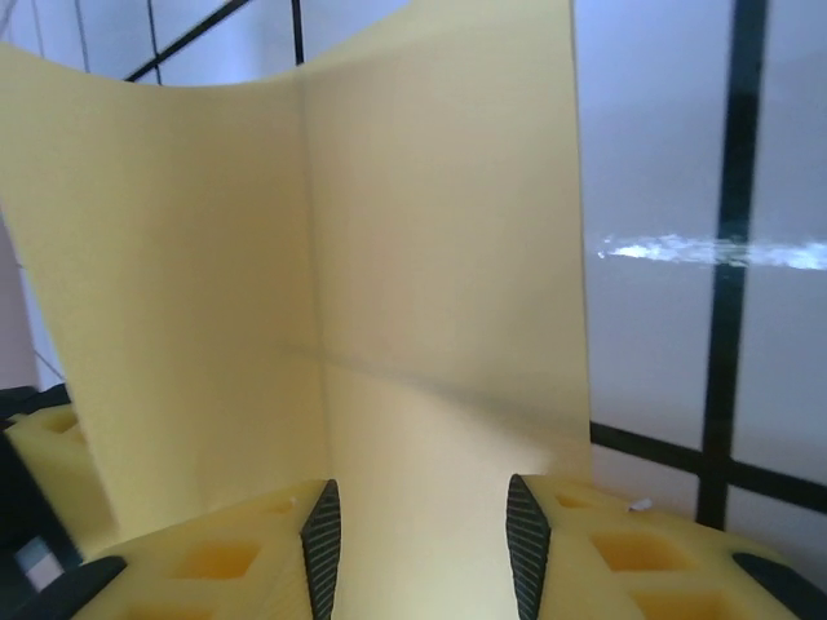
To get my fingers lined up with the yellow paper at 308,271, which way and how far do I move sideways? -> 0.031m left
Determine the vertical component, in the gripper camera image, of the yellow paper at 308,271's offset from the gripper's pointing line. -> 0.020m up
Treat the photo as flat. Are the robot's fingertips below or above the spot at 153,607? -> above
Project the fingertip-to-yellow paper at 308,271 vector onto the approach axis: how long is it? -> 0.063m
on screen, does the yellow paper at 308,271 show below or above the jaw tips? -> above
